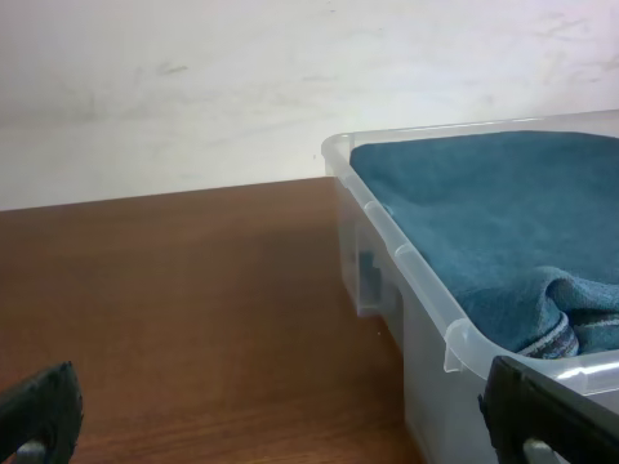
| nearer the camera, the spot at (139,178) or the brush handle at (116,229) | Not found. |
